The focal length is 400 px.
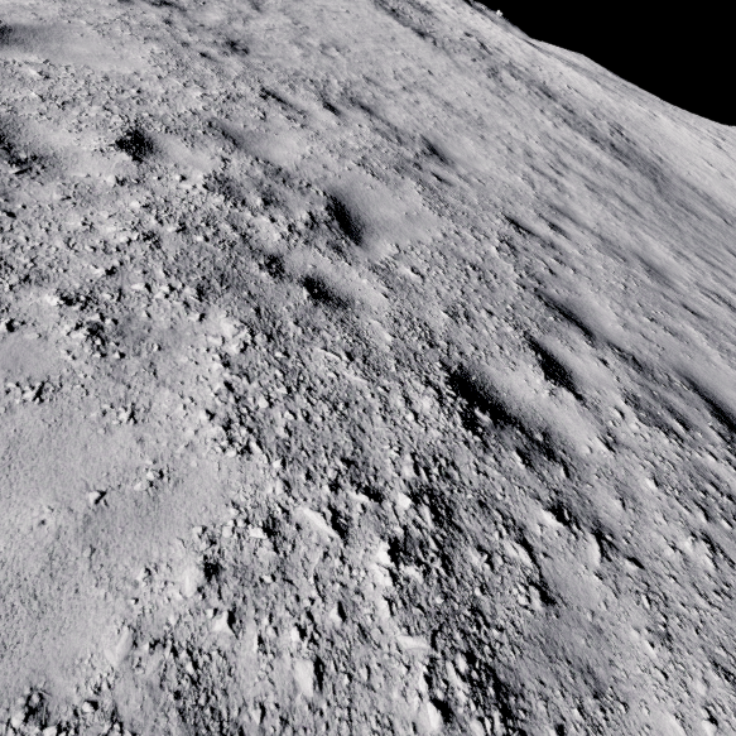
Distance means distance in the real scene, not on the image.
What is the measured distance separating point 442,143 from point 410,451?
24.3 feet

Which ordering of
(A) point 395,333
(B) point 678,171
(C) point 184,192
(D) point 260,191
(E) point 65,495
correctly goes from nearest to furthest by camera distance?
(E) point 65,495 < (A) point 395,333 < (C) point 184,192 < (D) point 260,191 < (B) point 678,171

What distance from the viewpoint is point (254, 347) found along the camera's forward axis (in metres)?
2.34

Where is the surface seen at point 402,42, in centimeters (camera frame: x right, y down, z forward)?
(110, -1062, 1349)

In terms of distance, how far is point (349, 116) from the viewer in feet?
22.2

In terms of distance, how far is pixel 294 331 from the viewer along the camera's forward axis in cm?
257

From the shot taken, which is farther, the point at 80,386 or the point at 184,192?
the point at 184,192

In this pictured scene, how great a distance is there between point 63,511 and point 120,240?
1864mm

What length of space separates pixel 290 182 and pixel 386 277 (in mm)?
1617

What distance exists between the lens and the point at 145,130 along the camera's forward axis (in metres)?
3.87

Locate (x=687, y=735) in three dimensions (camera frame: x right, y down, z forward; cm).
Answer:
(130, 149, 162)

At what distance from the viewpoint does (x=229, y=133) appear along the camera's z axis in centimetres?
452

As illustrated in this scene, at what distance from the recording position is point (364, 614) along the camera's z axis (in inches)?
60.0

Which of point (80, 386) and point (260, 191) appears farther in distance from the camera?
point (260, 191)

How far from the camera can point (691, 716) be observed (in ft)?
5.53

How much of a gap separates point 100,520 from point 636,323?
5407mm

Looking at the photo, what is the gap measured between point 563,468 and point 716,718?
1.22 metres

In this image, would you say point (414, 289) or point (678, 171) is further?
point (678, 171)

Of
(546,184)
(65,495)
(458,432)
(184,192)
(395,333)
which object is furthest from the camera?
(546,184)

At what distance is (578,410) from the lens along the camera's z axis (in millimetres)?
3069

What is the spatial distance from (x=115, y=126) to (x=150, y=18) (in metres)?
4.81

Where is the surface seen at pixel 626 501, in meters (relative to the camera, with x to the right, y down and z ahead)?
(1.61, 0.84, 2.52)

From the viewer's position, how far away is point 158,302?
2330 mm
